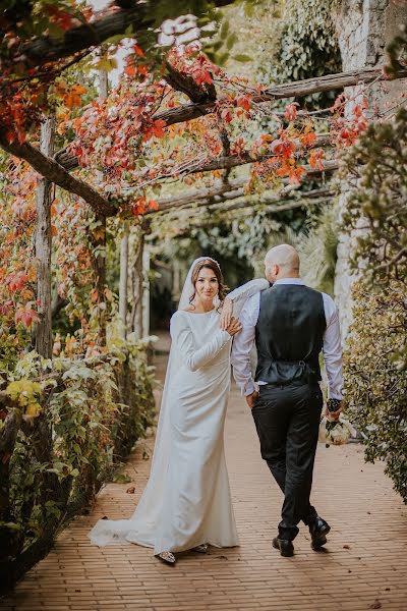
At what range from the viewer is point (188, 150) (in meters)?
7.23

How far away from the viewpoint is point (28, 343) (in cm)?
676

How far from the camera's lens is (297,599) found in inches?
165

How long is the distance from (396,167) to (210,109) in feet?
9.00

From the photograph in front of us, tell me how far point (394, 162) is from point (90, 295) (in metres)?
4.54

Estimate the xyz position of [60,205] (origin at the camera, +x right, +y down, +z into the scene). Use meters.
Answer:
(-1.32, -0.92, 7.28)

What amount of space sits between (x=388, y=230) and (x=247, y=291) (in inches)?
71.2

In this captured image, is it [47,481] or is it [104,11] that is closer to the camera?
[104,11]

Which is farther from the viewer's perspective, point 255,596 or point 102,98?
point 102,98

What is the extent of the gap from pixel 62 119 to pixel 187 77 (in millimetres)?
2067

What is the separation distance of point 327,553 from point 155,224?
26.1 ft

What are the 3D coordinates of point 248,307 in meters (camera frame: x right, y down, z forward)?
(0.29, 0.01, 4.98)

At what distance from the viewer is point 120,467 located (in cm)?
738

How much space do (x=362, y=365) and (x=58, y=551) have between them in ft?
8.32

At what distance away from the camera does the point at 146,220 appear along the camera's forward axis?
10.6 metres

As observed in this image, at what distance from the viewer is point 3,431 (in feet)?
13.4

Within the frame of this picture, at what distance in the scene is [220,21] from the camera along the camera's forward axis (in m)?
4.19

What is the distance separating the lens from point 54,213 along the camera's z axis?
7.16 m

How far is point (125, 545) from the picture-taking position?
5098 millimetres

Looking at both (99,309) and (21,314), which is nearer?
(21,314)

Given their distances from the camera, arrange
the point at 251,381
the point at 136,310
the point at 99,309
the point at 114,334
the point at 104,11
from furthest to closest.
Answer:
the point at 136,310
the point at 114,334
the point at 99,309
the point at 251,381
the point at 104,11

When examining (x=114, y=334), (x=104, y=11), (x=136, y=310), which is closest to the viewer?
(x=104, y=11)

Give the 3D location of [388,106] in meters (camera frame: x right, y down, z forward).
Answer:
(1.92, -2.07, 8.23)
